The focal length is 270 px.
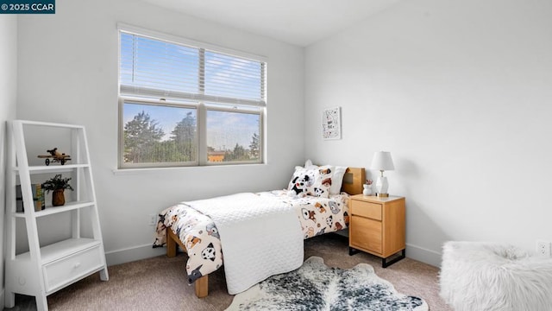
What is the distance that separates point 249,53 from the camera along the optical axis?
11.4ft

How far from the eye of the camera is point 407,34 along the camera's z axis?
2723 mm

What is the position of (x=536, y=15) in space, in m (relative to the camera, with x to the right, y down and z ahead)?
(1.91, -1.02, 1.97)

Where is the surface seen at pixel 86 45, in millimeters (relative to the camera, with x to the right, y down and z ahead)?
(-1739, -1010, 2463)

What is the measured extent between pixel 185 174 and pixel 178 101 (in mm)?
821

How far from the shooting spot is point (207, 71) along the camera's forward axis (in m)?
3.19

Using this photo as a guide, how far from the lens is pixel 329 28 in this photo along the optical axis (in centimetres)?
335

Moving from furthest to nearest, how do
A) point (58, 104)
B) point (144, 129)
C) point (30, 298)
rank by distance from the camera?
point (144, 129), point (58, 104), point (30, 298)

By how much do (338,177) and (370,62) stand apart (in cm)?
138

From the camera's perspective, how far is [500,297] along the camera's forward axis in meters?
1.45

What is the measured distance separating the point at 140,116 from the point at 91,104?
439mm

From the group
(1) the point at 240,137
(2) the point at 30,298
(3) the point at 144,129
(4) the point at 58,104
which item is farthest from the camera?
(1) the point at 240,137

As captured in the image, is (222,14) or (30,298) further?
(222,14)

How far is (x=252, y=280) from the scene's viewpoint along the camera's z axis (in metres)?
2.10

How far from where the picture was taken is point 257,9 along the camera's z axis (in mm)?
2891

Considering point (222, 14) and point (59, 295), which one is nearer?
point (59, 295)

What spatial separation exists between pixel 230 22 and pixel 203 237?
2.49 m

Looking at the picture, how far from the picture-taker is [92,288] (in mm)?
2125

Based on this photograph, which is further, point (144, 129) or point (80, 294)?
point (144, 129)

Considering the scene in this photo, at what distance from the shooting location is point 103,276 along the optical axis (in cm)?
225

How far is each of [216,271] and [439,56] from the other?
2.84 meters

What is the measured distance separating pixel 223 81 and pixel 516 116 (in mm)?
2865

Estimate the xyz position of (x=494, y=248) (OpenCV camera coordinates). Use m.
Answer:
(1.48, 0.63, 1.82)
